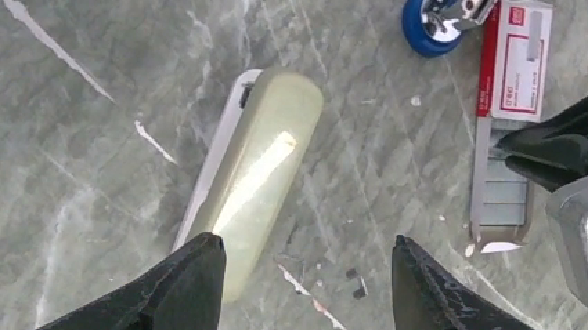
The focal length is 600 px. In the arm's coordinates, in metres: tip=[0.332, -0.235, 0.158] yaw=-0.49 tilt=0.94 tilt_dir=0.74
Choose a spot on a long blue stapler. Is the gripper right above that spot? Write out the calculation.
Long blue stapler: at (451, 2)
Where the gripper would land: (210, 212)
Gap right in the picture ≈ 0.130 m
Gap up in the picture ≈ 0.105 m
Picture right, in the arm's axes = (cos(yaw), sin(yaw)) = (cos(-0.49), sin(-0.49)) = (0.882, -0.471)
Picture up, in the arm's axes = (-sin(yaw), cos(yaw)) = (0.471, 0.882)
Move = gap right × picture right + gap up × picture up = 0.130 × (0.882, -0.471) + 0.105 × (0.471, 0.882) = (0.164, 0.031) m
Goal = tip + move = (0.332, -0.235) + (0.164, 0.031) = (0.496, -0.204) m
Length of the move = √(0.164² + 0.031²) = 0.167 m
Lined up (within 0.02 m)? 0.167 ≥ 0.02, so no
